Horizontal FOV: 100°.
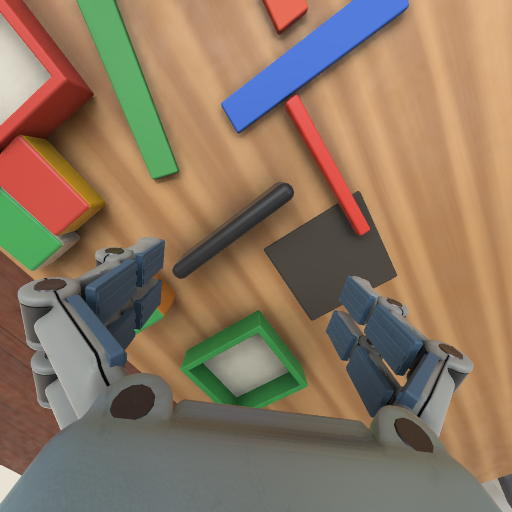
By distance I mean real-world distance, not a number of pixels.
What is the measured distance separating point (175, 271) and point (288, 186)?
14.0 cm

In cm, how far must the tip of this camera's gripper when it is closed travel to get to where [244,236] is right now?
12.3

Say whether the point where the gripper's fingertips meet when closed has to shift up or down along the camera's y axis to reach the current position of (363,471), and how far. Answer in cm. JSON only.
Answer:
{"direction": "down", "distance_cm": 1.6}

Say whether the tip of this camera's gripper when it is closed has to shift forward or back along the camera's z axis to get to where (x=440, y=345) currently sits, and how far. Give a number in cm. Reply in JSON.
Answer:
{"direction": "back", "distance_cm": 6.1}

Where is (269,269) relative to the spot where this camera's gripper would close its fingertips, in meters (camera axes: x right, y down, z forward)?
(0.020, -0.006, 0.130)

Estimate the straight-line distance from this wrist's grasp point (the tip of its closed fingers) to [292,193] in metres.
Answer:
0.102

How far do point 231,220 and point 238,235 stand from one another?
0.019m

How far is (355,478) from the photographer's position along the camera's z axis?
0.038 metres

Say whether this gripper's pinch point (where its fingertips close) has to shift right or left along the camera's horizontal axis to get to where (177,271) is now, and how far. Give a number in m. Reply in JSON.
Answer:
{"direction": "left", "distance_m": 0.078}

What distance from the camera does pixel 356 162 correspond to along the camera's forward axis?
0.235m

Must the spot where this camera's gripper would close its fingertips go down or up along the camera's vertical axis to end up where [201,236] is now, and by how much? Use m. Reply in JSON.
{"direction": "up", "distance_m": 0.046}

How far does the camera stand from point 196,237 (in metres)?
0.259

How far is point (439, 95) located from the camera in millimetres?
216

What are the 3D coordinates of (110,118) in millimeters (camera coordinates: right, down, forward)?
(-145, -137, 214)

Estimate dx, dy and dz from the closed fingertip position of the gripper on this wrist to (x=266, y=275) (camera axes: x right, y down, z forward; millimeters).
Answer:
(16, 2, 133)

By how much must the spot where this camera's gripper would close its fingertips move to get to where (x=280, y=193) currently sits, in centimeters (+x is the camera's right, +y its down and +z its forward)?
(2.4, -8.0, 4.9)

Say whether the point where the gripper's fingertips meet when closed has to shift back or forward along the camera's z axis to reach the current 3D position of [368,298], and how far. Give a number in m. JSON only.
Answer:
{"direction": "back", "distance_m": 0.027}

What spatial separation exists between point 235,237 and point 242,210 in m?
0.034

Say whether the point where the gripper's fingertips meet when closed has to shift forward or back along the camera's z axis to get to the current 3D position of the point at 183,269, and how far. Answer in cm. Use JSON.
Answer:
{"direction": "forward", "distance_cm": 7.2}

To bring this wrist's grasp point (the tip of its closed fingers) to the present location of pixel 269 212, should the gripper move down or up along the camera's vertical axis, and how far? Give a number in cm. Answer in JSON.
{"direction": "up", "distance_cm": 6.4}
